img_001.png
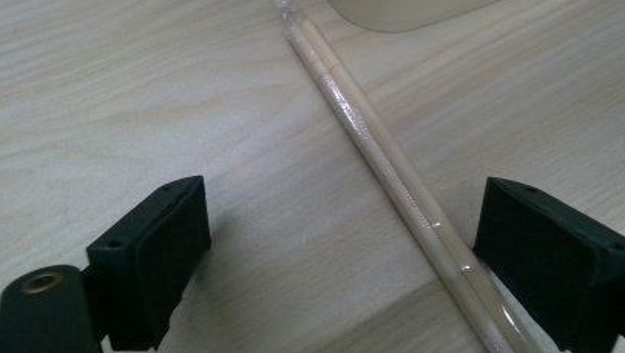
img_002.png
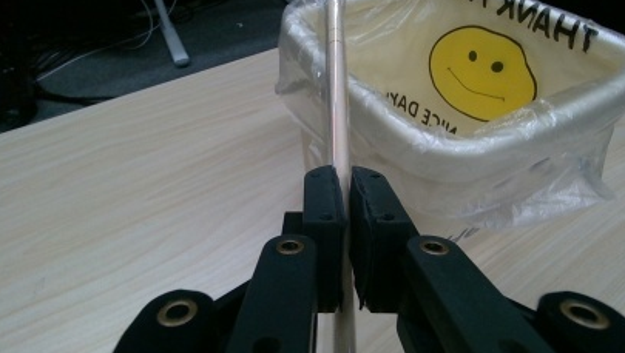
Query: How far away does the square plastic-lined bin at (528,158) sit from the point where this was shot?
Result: The square plastic-lined bin at (528,158) has a depth from the camera of 14.5 cm.
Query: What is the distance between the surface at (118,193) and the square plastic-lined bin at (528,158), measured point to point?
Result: In the real scene, the surface at (118,193) and the square plastic-lined bin at (528,158) are separated by 31.9 cm, point to point.
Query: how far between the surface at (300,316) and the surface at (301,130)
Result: A string stretched from the surface at (300,316) to the surface at (301,130) would measure 31.3 cm.
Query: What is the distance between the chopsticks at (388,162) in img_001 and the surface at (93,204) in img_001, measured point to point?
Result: The straight-line distance between the chopsticks at (388,162) in img_001 and the surface at (93,204) in img_001 is 9.8 cm.
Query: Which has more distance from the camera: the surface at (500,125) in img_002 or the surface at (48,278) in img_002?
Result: Of the surface at (48,278) in img_002 and the surface at (500,125) in img_002, the one with the larger depth is the surface at (48,278) in img_002.
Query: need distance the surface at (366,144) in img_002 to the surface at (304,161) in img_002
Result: The direct distance between the surface at (366,144) in img_002 and the surface at (304,161) in img_002 works out to 17.1 cm.
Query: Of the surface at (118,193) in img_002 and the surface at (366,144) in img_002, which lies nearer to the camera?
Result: Of the surface at (366,144) in img_002 and the surface at (118,193) in img_002, the one nearer the lens is the surface at (366,144) in img_002.
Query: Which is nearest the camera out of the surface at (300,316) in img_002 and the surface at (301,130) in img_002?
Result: Of the surface at (300,316) in img_002 and the surface at (301,130) in img_002, the one in front from the camera's view is the surface at (300,316) in img_002.
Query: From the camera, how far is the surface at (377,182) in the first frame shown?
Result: The distance from the camera to the surface at (377,182) in the first frame shown comes out to 11.1 cm.
